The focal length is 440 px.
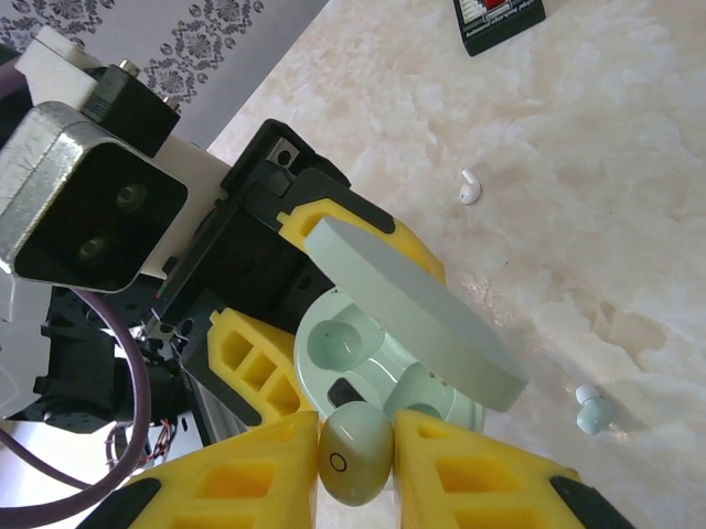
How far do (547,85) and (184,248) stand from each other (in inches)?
12.30

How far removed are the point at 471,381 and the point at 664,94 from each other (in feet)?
1.044

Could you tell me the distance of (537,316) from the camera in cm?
29.1

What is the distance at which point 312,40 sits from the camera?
0.545m

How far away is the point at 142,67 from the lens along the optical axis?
1.786 ft

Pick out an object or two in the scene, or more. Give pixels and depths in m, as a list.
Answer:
- white earbud (469, 187): 0.343 m
- mint-green earbud (355, 454): 0.082 m

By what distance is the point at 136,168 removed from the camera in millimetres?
113

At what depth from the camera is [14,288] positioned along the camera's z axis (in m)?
0.223

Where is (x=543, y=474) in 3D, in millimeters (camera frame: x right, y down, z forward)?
(28, 31, 64)

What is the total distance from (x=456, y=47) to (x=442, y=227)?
185 mm

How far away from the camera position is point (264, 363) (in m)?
0.139

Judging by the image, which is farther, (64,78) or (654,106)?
(654,106)

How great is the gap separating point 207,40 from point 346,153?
0.283m

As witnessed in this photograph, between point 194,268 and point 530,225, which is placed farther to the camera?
point 530,225

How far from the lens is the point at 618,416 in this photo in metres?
0.249

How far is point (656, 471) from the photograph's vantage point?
23.2cm

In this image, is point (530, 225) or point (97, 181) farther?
point (530, 225)

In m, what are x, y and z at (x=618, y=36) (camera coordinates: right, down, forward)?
(0.199, -0.174, 0.322)
